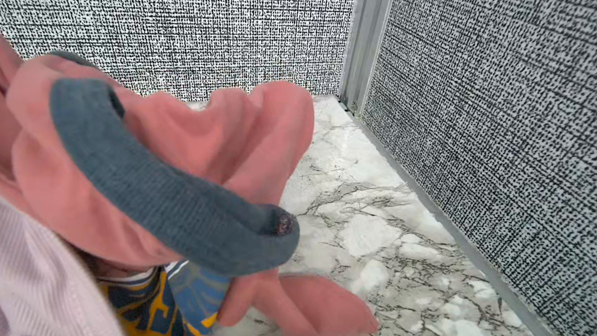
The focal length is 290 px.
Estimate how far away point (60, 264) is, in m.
0.13
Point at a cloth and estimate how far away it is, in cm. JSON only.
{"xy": [167, 302], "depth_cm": 16.0}
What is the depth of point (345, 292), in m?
0.18
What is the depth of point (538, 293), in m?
0.27
